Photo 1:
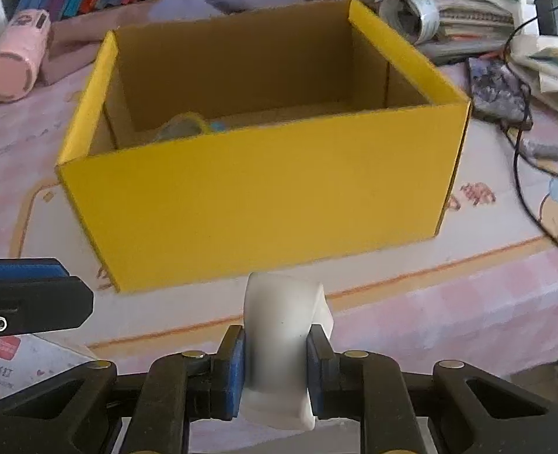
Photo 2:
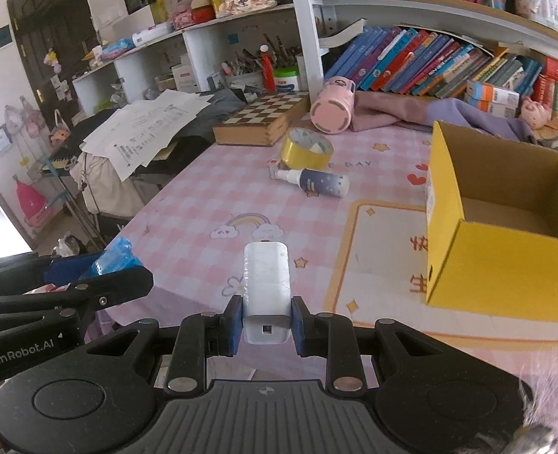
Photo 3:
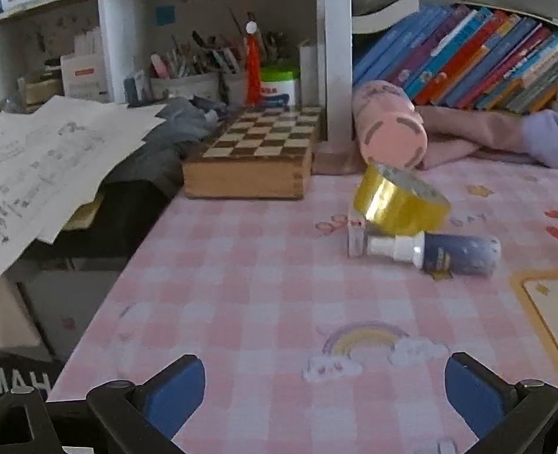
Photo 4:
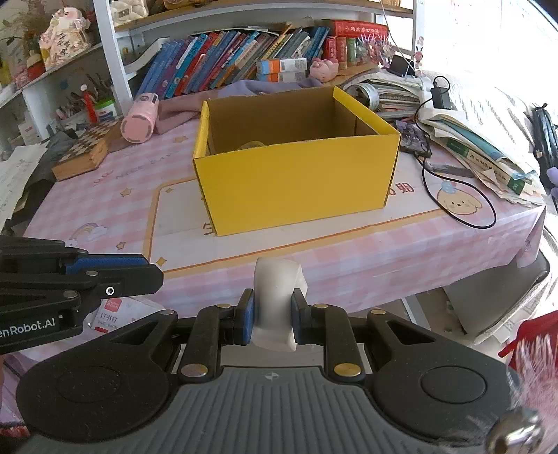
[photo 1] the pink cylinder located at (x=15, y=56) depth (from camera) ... 48.4 cm.
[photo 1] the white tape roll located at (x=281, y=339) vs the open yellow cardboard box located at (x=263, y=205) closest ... The white tape roll.
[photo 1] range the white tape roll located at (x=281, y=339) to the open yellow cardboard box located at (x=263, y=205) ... 13.4 cm.
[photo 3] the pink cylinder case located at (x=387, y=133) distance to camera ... 53.4 cm.
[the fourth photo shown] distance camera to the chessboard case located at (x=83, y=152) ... 50.1 cm.
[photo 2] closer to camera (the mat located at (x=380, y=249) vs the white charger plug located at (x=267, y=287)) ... The white charger plug.
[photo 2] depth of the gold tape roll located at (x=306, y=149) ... 43.7 cm.
